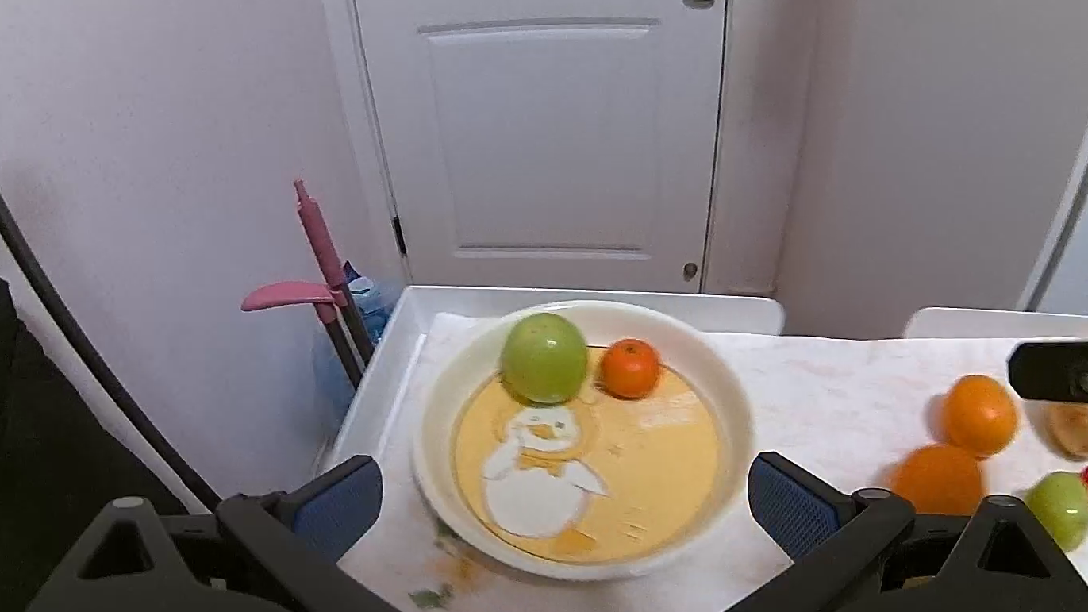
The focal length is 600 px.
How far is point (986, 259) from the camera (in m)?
0.524
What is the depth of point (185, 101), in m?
0.694
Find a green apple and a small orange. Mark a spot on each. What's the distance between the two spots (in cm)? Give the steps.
Green apple: at (544, 356), depth ≈ 35.3 cm
Small orange: at (630, 368), depth ≈ 36.9 cm
Offset across the image ≈ 5.4 cm
Depth offset = 36.9 − 35.3 = 1.6 cm
Total distance = √(offset across the image² + depth offset²) = √(5.4² + 1.6²) = 5.6 cm
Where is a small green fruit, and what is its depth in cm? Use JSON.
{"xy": [1059, 509], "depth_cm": 24.9}
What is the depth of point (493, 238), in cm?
144.4
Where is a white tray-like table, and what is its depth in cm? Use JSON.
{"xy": [414, 332], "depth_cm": 41.9}
